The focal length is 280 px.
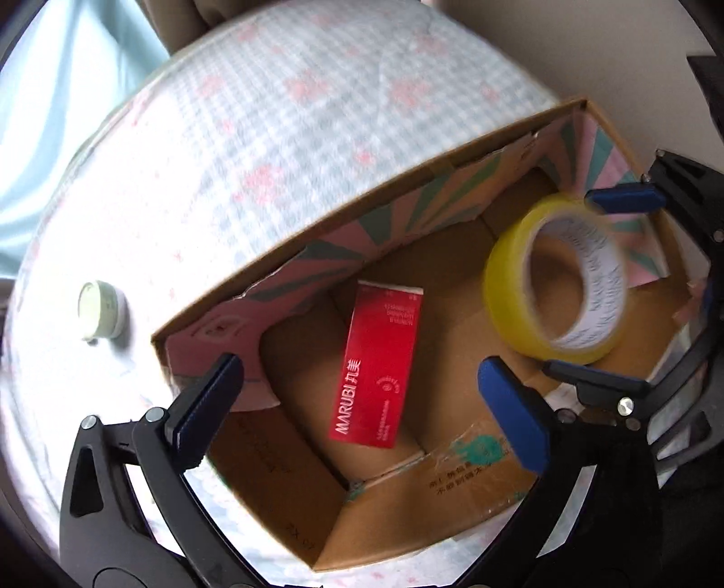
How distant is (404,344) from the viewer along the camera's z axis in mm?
160

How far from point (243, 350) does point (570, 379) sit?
0.197 m

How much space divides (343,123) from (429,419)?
0.864 ft

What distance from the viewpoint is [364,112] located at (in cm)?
23.0

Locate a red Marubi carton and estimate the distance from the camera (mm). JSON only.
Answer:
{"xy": [375, 362], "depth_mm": 159}

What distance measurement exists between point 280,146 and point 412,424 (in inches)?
10.39

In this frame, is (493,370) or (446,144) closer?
(493,370)

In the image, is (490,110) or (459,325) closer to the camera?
(459,325)

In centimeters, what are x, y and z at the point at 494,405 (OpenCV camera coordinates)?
(5.1, 4.9, 9.0)

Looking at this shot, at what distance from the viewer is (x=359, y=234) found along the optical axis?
5.46 inches

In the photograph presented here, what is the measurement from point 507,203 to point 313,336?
185mm

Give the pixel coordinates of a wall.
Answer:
(588, 54)

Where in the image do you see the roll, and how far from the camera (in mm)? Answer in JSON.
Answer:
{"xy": [507, 290], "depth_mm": 149}

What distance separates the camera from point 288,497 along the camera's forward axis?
12.8cm

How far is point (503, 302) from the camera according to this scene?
156 millimetres

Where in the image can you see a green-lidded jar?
(101, 310)

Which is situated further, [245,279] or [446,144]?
[446,144]

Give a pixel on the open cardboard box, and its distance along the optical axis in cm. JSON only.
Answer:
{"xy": [362, 199], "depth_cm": 11.4}

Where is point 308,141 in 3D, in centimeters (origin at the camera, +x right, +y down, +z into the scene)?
(-4.9, -12.5, 22.9)

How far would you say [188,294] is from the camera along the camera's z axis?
0.222 metres

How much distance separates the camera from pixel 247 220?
22.4cm

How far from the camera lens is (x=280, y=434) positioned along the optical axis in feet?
0.547
